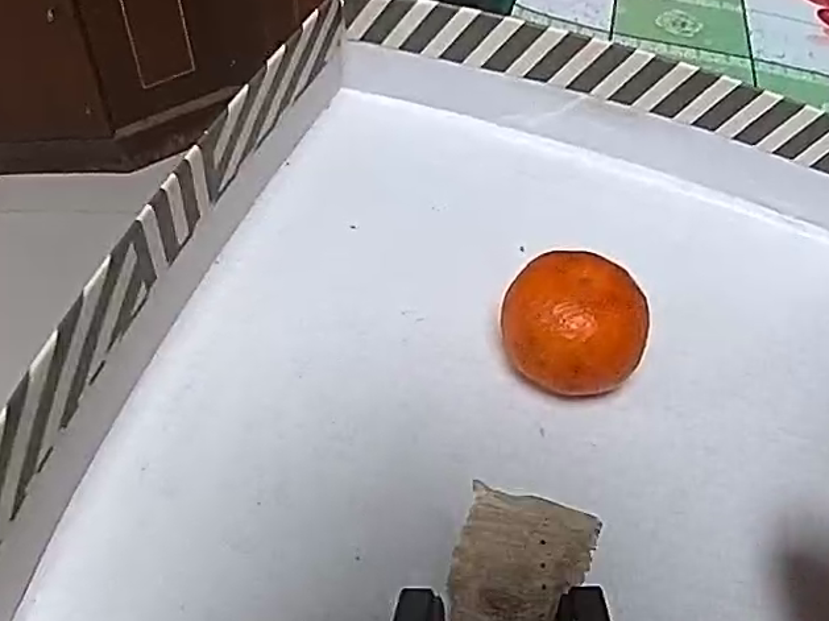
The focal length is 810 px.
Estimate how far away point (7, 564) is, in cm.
13.3
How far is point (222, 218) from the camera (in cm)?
18.9
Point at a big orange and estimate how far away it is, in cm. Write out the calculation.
Position in the image: (570, 314)
Edges: (500, 323), (647, 323)
Size in the image = 647 − 500 = 147 px
Physical size ≈ 3.2 cm
Depth = focal length × physical size / size in the image = 810 × 3.2 / 147 = 17.6 cm
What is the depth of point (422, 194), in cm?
21.6
